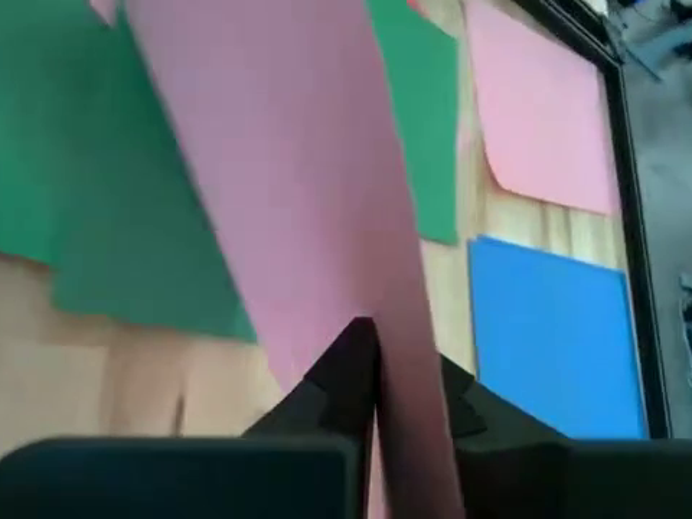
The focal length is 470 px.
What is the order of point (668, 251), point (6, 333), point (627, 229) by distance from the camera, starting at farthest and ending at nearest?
point (668, 251) → point (627, 229) → point (6, 333)

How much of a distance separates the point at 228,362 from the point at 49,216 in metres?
0.12

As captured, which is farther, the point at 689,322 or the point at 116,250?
the point at 689,322

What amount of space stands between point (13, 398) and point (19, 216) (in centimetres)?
8.6

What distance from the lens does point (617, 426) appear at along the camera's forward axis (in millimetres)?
527

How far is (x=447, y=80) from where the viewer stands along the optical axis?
46.9 centimetres

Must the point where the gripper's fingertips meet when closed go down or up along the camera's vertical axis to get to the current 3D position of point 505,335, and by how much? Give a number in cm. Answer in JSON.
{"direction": "down", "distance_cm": 5.2}

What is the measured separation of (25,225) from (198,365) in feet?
0.37

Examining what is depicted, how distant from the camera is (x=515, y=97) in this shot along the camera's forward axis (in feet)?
1.77

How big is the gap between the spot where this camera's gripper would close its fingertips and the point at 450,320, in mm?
303

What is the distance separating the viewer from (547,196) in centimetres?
53.7

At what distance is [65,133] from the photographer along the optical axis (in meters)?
0.25

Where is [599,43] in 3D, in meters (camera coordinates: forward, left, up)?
(0.663, -0.357, 0.304)

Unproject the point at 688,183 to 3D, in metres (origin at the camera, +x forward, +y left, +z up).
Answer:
(3.079, -2.238, 0.494)

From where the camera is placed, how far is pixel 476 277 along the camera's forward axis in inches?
17.04

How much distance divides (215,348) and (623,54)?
745 mm

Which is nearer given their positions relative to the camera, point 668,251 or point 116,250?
point 116,250

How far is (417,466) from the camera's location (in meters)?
0.07

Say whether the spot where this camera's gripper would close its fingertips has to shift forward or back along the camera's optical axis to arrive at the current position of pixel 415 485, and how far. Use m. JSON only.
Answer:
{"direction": "back", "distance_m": 0.035}

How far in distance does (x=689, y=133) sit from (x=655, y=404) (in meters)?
3.56

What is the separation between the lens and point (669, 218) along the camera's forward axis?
2.78 meters

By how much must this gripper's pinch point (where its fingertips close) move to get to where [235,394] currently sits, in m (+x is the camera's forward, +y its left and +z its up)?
(0.159, 0.072, -0.059)

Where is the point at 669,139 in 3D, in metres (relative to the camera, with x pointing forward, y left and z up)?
(3.047, -2.095, 0.779)

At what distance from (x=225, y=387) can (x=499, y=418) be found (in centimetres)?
22.9

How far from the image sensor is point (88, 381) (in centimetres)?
22.6

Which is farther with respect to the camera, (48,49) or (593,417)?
(593,417)

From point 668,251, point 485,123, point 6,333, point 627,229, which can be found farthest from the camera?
point 668,251
